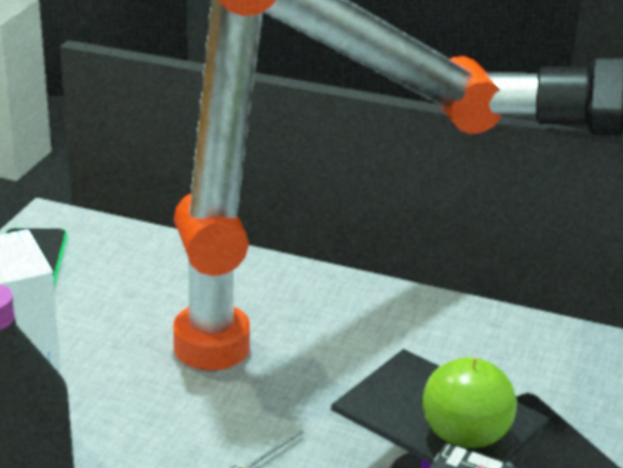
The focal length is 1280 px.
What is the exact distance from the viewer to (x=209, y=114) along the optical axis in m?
1.107

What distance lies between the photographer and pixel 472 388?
0.989 metres

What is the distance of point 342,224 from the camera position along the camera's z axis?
4.878 ft

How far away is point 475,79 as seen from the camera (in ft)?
4.238

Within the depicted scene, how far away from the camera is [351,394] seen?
1076mm

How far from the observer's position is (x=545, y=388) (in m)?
1.223

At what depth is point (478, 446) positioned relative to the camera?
1.006 metres

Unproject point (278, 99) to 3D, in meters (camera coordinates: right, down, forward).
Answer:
(-0.036, -0.150, 1.435)

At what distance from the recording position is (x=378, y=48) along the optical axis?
117.8 cm
